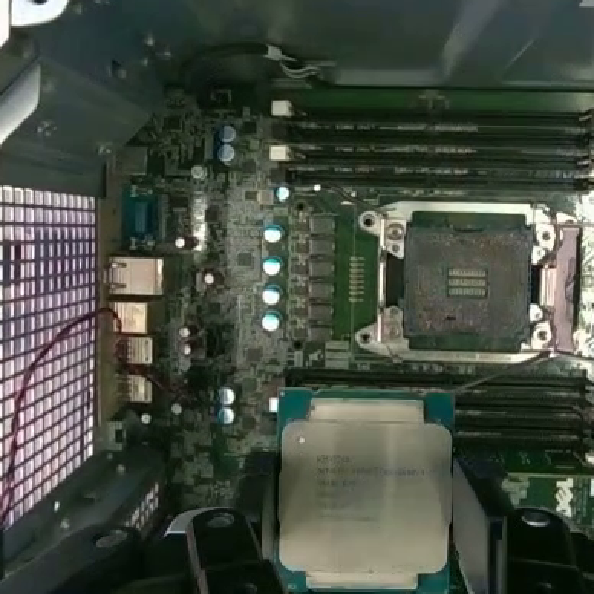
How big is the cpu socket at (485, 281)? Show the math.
Real size ≈ 9.3 cm
Opposite edges: (378, 279), (577, 284)
Size in pixels = sqrt((577 - 378)^2 + (284 - 279)^2) = 199 px
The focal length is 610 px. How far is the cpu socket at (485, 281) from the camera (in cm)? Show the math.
Distance from the camera = focal length * real size / size in pixels = 610 * 9.3 / 199 = 28.5 cm
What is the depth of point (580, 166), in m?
0.282
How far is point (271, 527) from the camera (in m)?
0.143
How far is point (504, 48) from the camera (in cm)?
22.7
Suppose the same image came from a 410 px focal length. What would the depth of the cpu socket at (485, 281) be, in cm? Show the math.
Distance from the camera = focal length * real size / size in pixels = 410 * 9.3 / 199 = 19.2 cm
